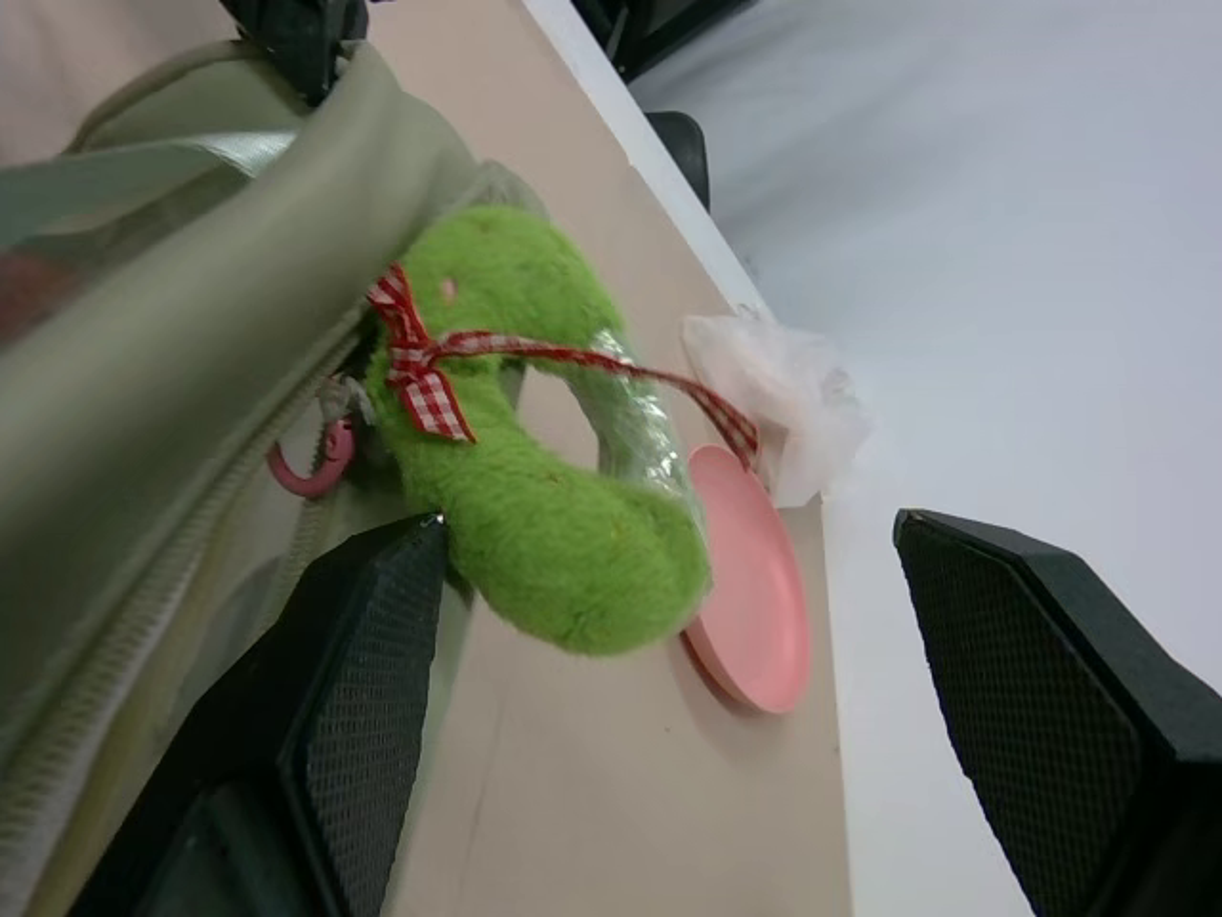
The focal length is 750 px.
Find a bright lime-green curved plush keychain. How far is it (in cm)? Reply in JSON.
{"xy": [587, 558], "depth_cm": 10.4}
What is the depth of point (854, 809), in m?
0.54
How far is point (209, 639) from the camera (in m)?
0.09
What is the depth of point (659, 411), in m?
0.13
